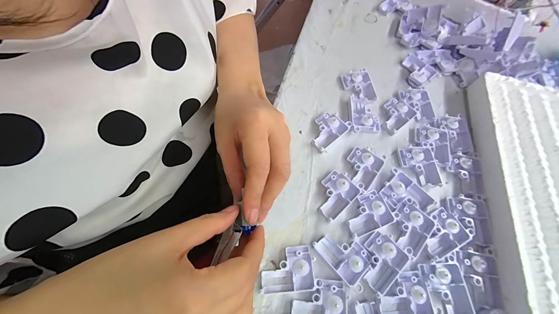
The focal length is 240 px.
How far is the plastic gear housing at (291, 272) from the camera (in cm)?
20.8
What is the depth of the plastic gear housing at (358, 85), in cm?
30.6
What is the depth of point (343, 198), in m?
0.233
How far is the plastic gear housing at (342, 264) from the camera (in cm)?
21.5
